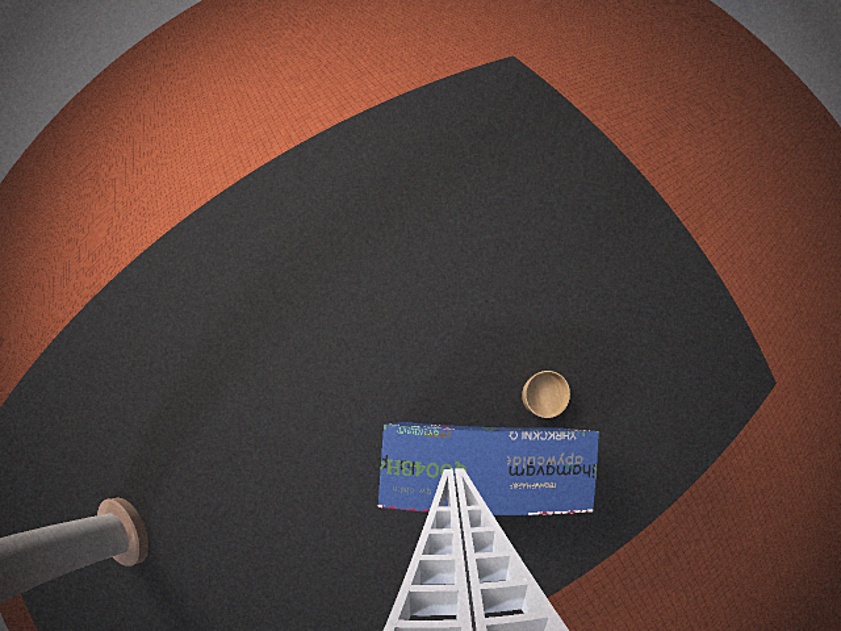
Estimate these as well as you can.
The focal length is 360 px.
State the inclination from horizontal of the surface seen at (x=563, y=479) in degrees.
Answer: 0 degrees
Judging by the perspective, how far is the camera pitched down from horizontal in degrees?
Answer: 74 degrees
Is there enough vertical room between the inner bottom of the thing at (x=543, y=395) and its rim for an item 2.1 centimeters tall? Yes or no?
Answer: no
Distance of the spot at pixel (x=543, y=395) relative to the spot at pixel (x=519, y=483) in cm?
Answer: 11.3 centimeters
